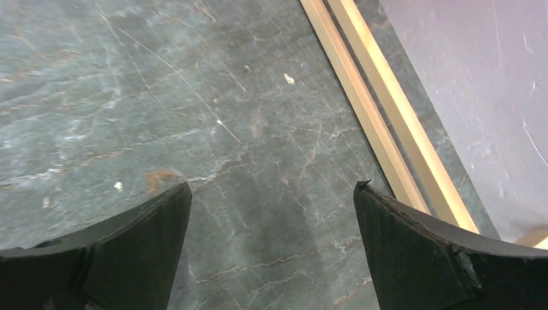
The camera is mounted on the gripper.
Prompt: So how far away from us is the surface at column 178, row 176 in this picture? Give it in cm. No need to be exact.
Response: 17 cm

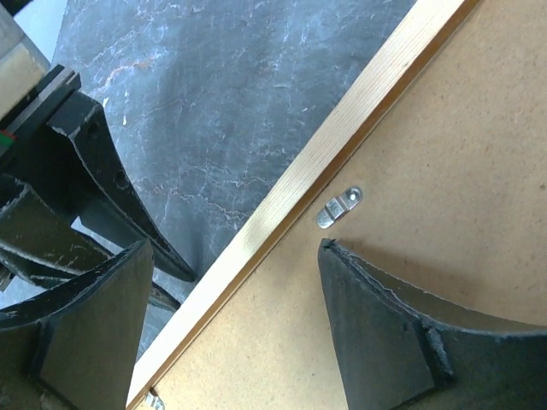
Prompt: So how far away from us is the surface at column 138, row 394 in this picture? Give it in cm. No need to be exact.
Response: 22 cm

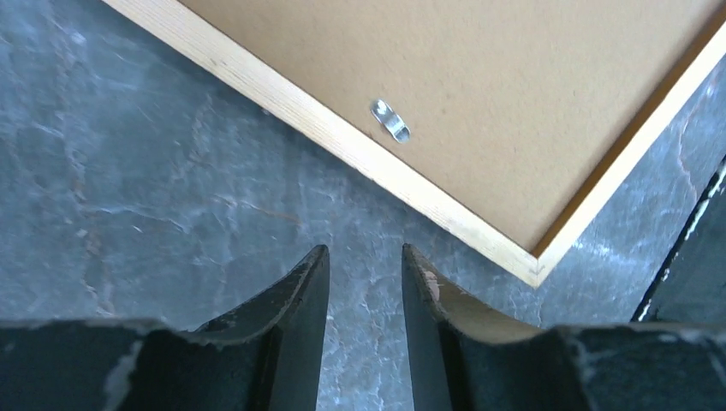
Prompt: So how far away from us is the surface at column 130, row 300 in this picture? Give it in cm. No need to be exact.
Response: 18 cm

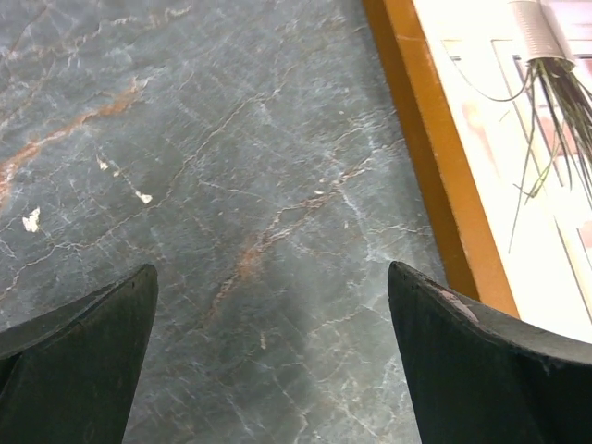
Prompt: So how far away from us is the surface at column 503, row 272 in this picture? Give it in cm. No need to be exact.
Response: 21 cm

